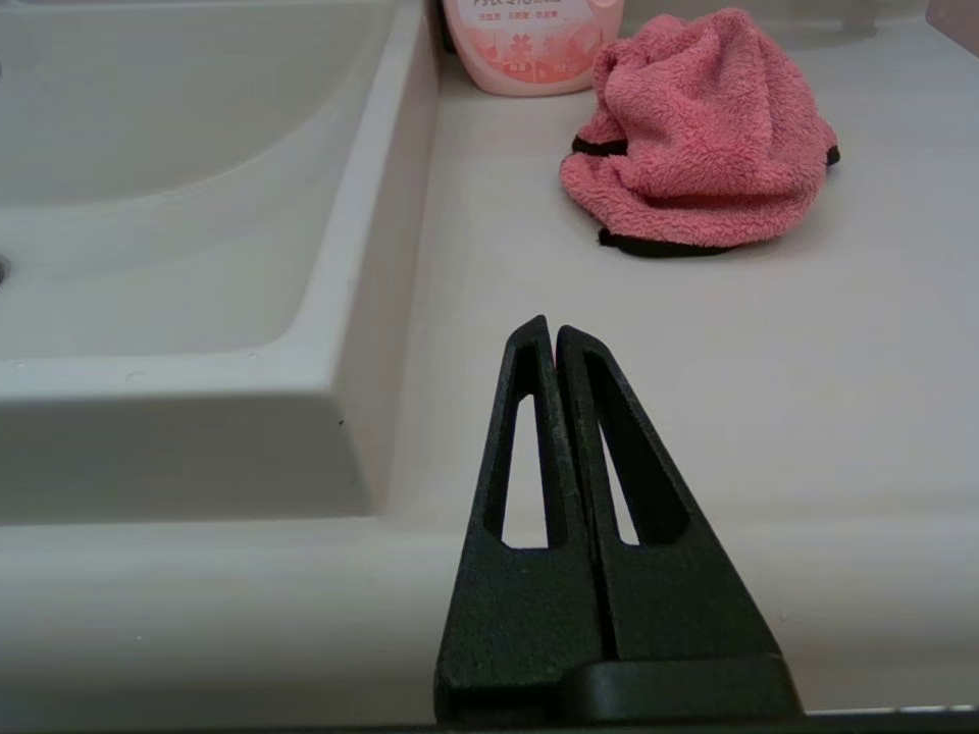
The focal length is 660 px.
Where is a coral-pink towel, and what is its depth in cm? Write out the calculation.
Pixel: (697, 134)
Edges: (582, 210), (802, 74)
Size in pixels = √((802 − 582)² + (210 − 74)²) = 259 px
Real size ≈ 12.1 cm
Distance from the camera = focal length × real size ÷ size in pixels = 660 × 12.1 ÷ 259 = 30.8 cm
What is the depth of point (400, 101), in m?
0.306
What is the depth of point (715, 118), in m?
0.288
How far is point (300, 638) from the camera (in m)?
0.187
